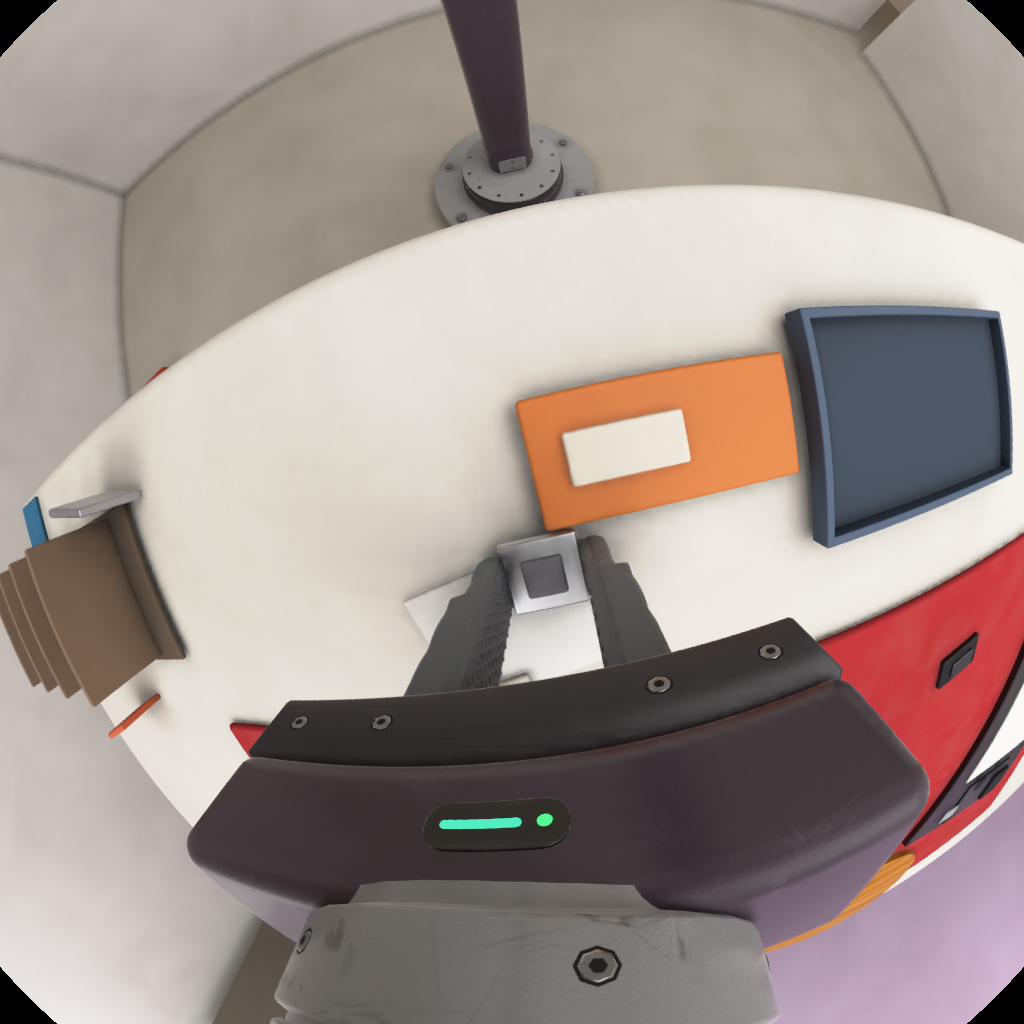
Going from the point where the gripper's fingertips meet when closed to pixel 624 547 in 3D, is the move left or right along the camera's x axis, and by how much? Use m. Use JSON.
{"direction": "right", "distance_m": 0.036}

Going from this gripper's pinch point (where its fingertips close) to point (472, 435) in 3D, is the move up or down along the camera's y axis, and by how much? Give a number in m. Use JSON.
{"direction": "up", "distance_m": 0.059}

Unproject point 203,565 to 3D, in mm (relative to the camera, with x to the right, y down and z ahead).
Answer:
(-191, 33, 205)

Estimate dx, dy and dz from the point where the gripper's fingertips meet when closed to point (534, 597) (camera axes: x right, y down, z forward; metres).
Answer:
(-0.005, 0.010, -0.006)

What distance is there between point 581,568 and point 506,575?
3.3cm

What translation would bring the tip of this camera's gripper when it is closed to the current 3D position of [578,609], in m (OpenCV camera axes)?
(0.016, 0.018, 0.003)

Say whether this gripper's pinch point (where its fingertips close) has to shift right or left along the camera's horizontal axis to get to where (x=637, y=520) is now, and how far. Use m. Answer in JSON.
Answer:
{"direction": "right", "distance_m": 0.041}

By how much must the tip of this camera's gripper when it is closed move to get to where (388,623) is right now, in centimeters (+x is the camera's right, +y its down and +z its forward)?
(-7.8, 3.0, 1.7)

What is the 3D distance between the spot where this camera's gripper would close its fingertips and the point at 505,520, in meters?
0.029

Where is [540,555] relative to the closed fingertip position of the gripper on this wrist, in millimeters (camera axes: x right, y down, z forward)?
(-3, -8, -8)

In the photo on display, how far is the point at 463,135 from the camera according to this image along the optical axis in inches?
28.34

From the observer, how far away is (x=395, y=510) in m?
0.185

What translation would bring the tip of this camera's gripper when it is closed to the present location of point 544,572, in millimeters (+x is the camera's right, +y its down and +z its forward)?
(-1, -1, -10)

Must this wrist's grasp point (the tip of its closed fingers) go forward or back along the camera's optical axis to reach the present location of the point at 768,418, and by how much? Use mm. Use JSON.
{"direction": "back", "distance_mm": 33}

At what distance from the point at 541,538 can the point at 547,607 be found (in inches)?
1.28

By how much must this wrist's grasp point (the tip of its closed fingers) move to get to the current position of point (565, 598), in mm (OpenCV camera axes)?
(9, 11, -4)

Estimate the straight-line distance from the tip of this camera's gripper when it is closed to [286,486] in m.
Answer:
0.134

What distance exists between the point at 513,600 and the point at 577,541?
0.039m

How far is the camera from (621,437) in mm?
155

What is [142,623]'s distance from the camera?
0.209m
